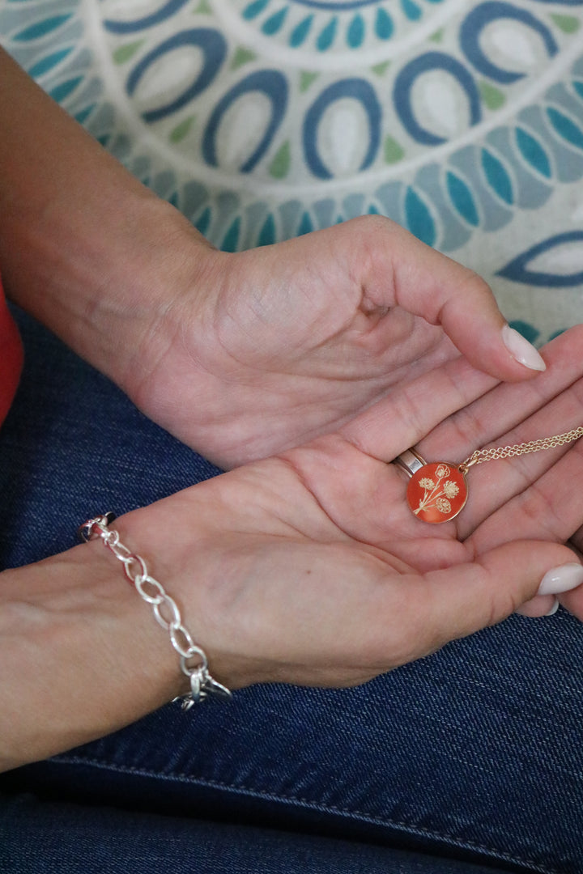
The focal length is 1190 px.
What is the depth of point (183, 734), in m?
0.333
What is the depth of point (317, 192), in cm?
47.5
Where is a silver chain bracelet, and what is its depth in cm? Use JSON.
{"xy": [157, 605], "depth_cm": 31.6}
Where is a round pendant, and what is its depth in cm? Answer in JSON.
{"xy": [437, 492], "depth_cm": 33.8}
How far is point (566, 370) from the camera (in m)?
0.342
